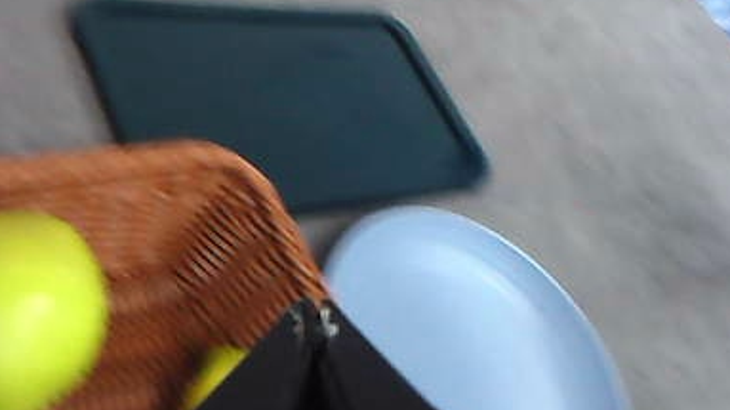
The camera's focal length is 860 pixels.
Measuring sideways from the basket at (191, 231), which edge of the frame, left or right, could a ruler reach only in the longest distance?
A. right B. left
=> A
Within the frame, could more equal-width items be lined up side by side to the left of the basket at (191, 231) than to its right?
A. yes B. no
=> B
